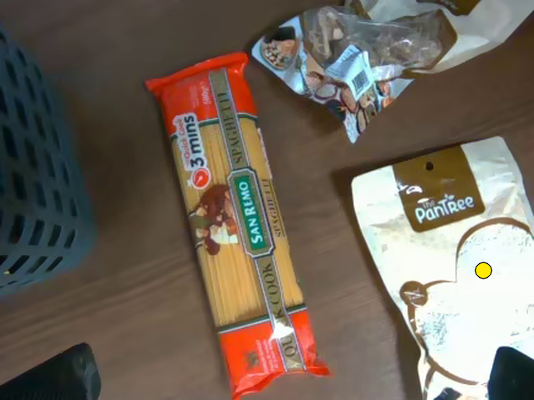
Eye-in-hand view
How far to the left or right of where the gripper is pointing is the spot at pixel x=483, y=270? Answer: About 0.161 m to the right, I think.
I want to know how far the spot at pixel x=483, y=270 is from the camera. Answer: Approximately 0.342 m.
